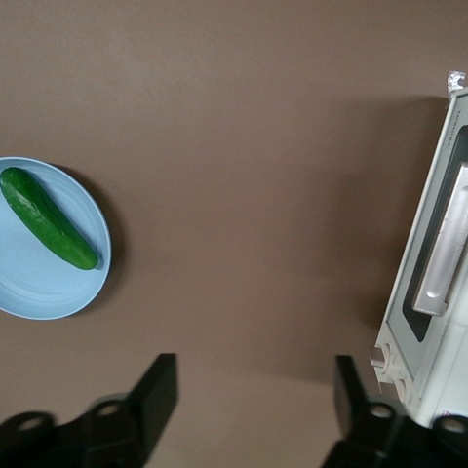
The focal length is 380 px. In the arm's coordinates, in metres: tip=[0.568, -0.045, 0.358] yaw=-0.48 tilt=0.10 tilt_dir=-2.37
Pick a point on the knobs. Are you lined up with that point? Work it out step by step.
Knobs: at (384, 361)
Where the gripper would land: (287, 213)
Gap right in the image ≈ 0.116 m
Gap up in the image ≈ -0.165 m
Image right, in the arm's axes = (cos(yaw), sin(yaw)) = (cos(-0.48), sin(-0.48)) = (0.887, -0.462)
Image up, in the arm's axes = (-sin(yaw), cos(yaw)) = (0.462, 0.887)
Move = gap right × image right + gap up × image up = 0.116 × (0.887, -0.462) + (-0.165) × (0.462, 0.887) = (0.027, -0.200) m
Target = tip + move = (0.568, -0.045) + (0.027, -0.200) = (0.595, -0.245) m
Length of the move = √(0.027² + (-0.200)²) = 0.202 m
Lined up (within 0.02 m)? 0.202 ≥ 0.02, so no
